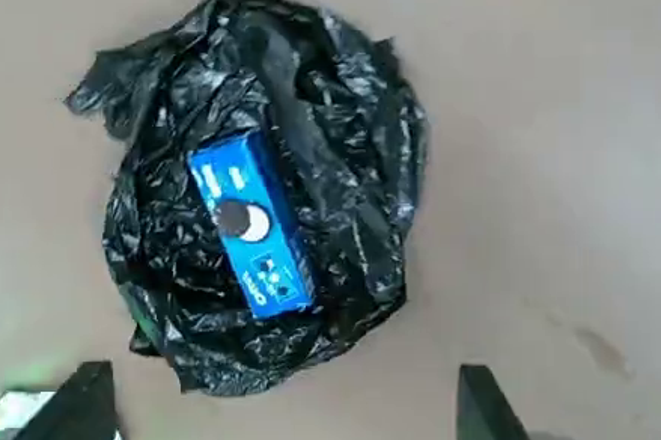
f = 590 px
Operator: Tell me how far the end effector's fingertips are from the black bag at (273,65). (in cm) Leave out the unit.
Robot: 36.4
